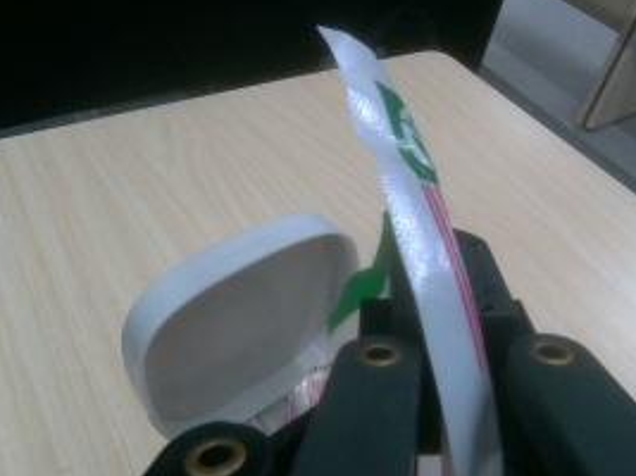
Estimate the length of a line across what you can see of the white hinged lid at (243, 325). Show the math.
Physical size: about 7.4 cm
Edge pixels: (131, 382), (352, 271)
Size in pixels = sqrt((352 - 131)^2 + (382 - 271)^2) = 247 px
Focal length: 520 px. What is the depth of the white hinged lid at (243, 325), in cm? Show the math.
Depth = focal length * physical size / size in pixels = 520 * 7.4 / 247 = 15.6 cm
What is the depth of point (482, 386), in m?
0.074
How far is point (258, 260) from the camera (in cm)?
13.4
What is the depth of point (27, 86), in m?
0.738
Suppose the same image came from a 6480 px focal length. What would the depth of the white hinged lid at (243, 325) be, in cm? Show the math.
Depth = focal length * physical size / size in pixels = 6480 * 7.4 / 247 = 194.1 cm
